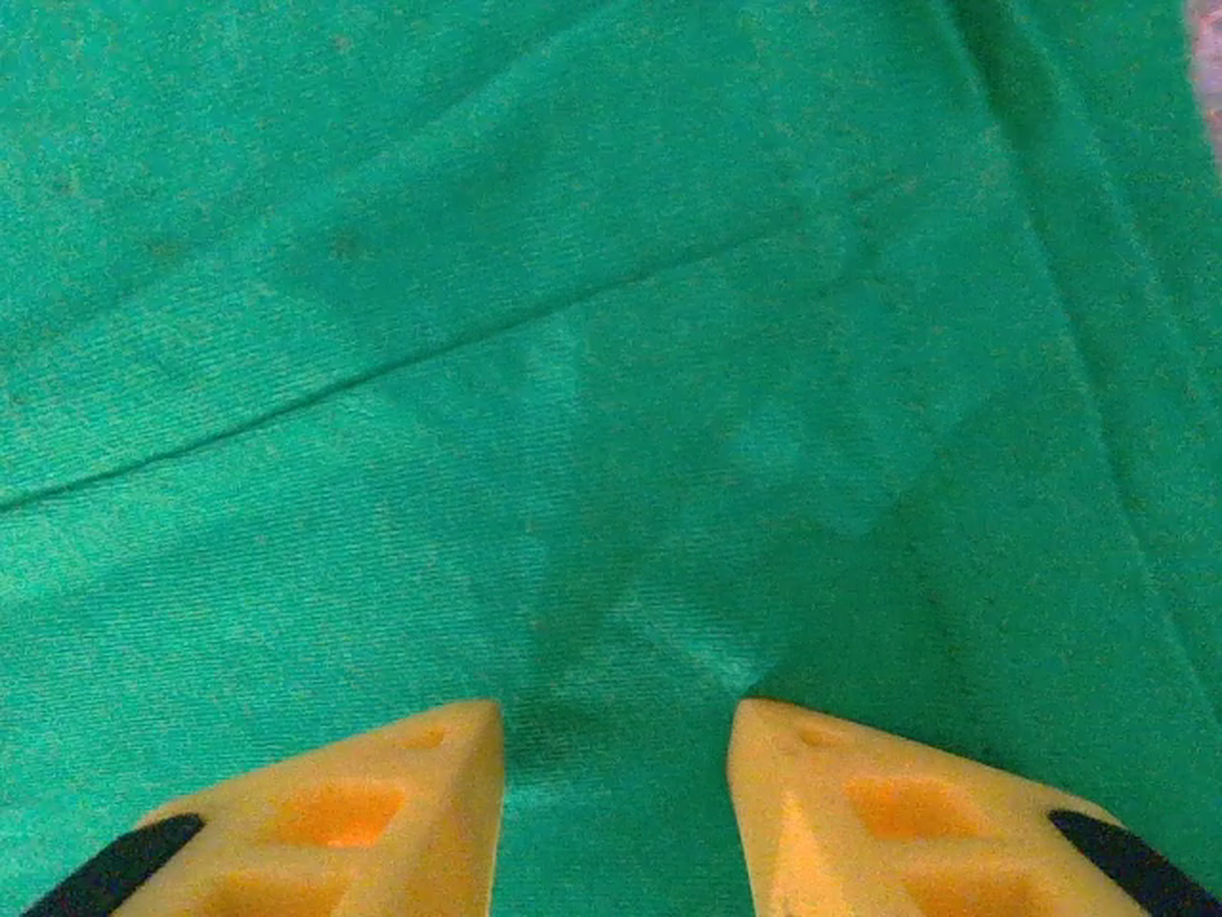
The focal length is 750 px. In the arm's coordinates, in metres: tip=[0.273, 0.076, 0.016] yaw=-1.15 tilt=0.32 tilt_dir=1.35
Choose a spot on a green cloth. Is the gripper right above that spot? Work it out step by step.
Green cloth: pixel (617, 371)
Where the gripper would land: (622, 731)
Error right in the image: about 0.000 m
Error up in the image: about 0.046 m
Image right, in the arm's axes = (cos(yaw), sin(yaw)) = (cos(-1.15), sin(-1.15)) = (0.408, -0.913)
Image up, in the arm's axes = (-sin(yaw), cos(yaw)) = (0.913, 0.408)
Move = error right * image right + error up * image up = 0.000 * (0.408, -0.913) + 0.046 * (0.913, 0.408) = (0.042, 0.019) m
New position = tip + move = (0.273, 0.076) + (0.042, 0.019) = (0.315, 0.095) m
Length of the move = sqrt(0.042^2 + 0.019^2) = 0.046 m
Lined up (within 0.02 m)? 0.046 >= 0.02, so no
